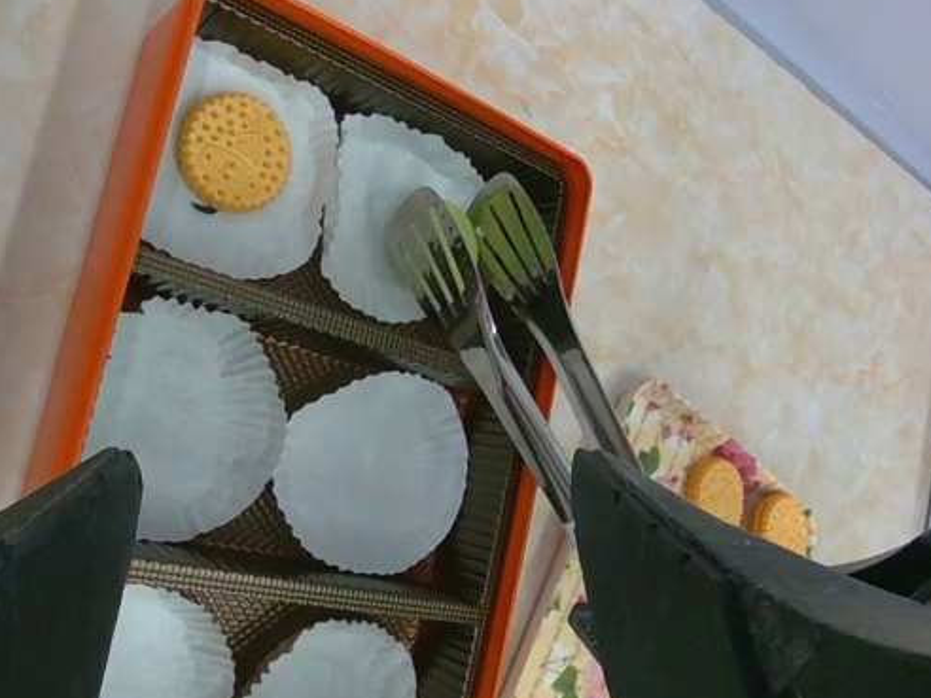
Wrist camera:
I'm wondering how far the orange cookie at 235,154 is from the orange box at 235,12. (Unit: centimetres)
5.5 centimetres.
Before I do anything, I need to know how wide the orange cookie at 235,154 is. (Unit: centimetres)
4.8 centimetres.
